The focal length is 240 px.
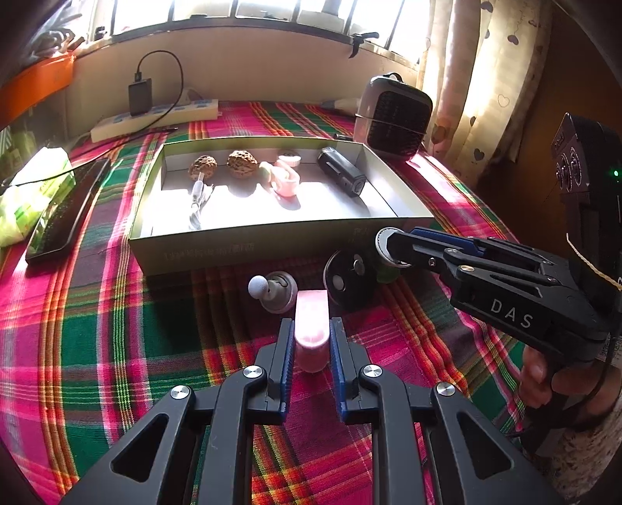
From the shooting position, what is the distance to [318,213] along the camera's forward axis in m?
0.216

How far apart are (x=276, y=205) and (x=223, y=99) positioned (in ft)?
1.385

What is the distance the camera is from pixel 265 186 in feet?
0.745

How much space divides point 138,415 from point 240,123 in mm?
412

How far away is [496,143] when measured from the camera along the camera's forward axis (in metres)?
0.622

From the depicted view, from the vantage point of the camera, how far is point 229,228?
133mm

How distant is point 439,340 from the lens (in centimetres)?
15.6

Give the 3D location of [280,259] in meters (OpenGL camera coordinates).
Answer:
(-0.022, 0.003, -0.172)

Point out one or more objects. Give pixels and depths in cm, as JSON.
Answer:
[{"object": "open grey box", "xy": [272, 242], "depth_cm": 15.5}, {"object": "black disc", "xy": [348, 279], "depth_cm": 15.5}]

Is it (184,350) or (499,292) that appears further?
(184,350)

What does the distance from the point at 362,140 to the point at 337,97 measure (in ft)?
1.045

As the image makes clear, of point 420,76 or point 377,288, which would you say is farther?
point 420,76

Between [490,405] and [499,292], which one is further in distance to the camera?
[490,405]

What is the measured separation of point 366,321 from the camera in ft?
0.514

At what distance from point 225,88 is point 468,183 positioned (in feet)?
3.059

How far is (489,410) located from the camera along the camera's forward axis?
4.74 inches

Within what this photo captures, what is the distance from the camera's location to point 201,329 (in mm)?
129

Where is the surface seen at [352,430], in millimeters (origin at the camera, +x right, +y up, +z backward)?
(23, -92, -108)
